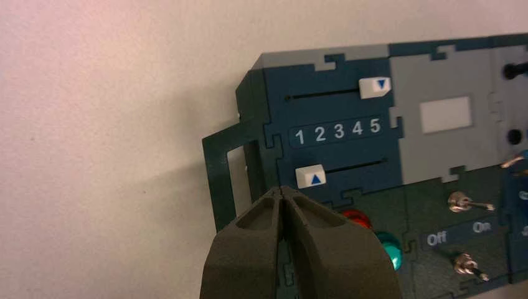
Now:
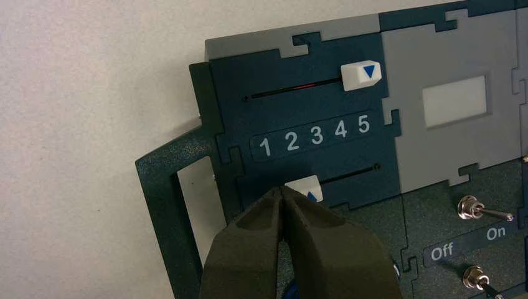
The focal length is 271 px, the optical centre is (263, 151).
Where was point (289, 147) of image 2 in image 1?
[318, 139]
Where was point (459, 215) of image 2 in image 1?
[450, 208]
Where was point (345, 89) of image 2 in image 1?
[362, 97]
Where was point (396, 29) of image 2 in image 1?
[400, 56]
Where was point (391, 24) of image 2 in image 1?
[397, 52]
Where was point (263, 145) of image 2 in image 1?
[298, 135]
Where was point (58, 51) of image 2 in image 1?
[129, 58]
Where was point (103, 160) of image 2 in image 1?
[153, 149]
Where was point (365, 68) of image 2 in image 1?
[378, 81]
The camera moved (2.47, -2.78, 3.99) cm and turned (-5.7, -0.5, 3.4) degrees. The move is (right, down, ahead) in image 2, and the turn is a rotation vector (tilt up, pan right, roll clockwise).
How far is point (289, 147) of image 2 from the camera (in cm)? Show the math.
Same point in image 1: (318, 139)
Lens distortion: small
Corrected for the turn = (318, 139) rotated by (5.7, 0.5, -3.4) degrees = (319, 108)
Disparity in y = 108 - 147 = -39 px
Pixels from centre = 108 - 151 = -43 px
Depth = (focal length × move down - pixels from centre × move ahead) / disparity = (271 × (-2.78) - (-43) × 3.99) / (-39) = (-753.38 - (-171.57)) / (-39) = -581.81 / (-39) = 14.9 cm
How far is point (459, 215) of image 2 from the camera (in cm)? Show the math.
Same point in image 1: (450, 208)
Lens distortion: small
Corrected for the turn = (450, 208) rotated by (5.7, 0.5, -3.4) degrees = (453, 170)
Disparity in y = 170 - 215 = -45 px
Pixels from centre = 170 - 151 = 19 px
Depth = (focal length × move down - pixels from centre × move ahead) / disparity = (271 × (-2.78) - 19 × 3.99) / (-45) = (-753.38 - 75.81) / (-45) = -829.19 / (-45) = 18.4 cm
